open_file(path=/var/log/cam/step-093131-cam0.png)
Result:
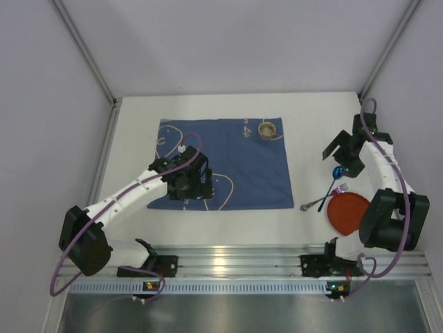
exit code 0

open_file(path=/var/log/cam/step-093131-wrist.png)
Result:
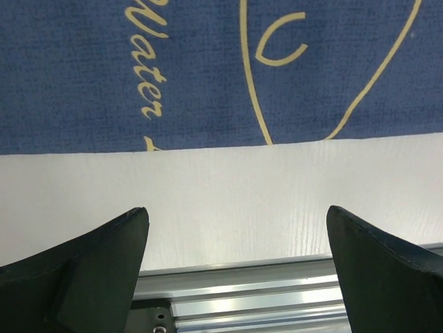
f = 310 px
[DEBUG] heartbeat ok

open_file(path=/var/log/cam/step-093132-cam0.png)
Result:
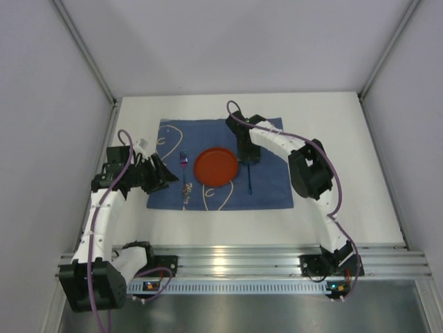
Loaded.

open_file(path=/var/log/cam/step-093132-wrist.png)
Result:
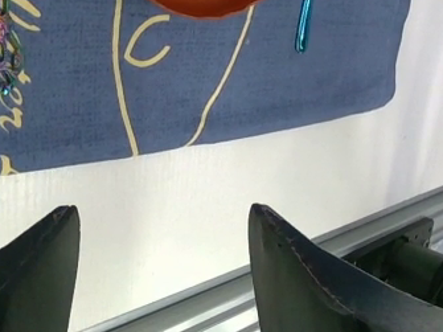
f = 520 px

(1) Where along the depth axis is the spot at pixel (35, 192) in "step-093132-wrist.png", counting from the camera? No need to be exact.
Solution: 0.28 m.
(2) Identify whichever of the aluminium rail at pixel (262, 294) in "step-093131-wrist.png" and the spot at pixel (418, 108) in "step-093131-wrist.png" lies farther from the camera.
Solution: The aluminium rail at pixel (262, 294) in "step-093131-wrist.png".
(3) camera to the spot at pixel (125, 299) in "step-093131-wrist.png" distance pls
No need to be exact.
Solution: 0.12 m.
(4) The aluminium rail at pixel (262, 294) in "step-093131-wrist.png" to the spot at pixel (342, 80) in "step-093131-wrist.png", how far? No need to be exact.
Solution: 0.22 m.
